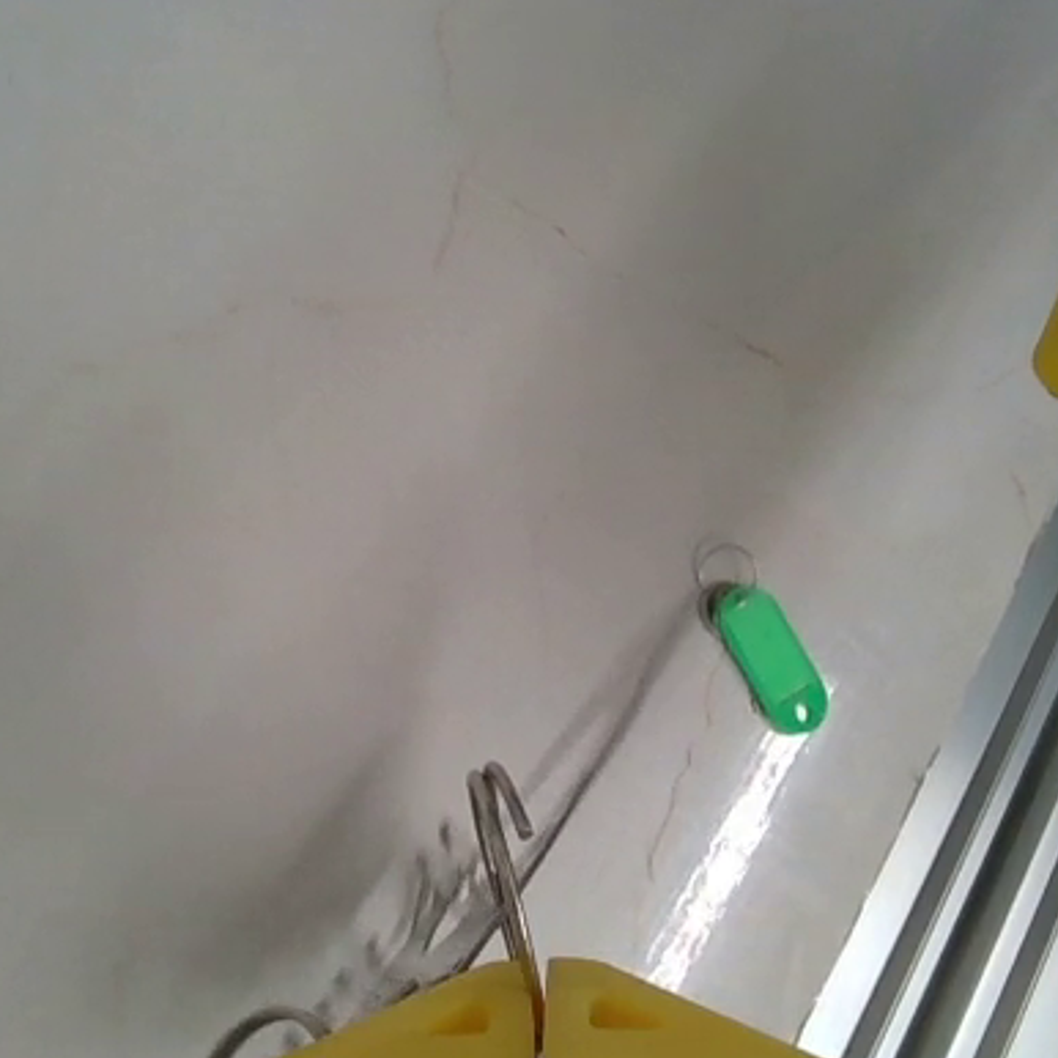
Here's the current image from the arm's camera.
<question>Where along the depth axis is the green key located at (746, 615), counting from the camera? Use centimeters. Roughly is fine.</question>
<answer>33</answer>
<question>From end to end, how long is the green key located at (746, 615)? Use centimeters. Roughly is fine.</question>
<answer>5</answer>
